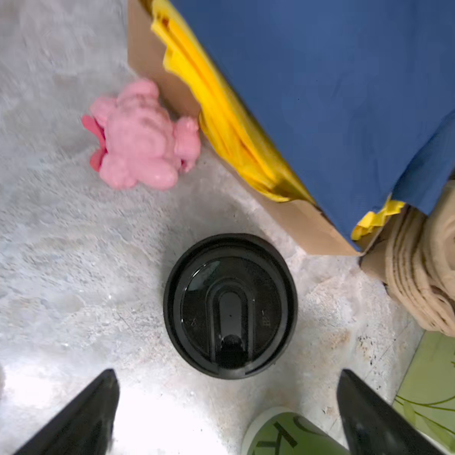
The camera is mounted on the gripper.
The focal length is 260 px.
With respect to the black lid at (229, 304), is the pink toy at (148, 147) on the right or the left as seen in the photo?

left

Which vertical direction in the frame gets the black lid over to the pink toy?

up

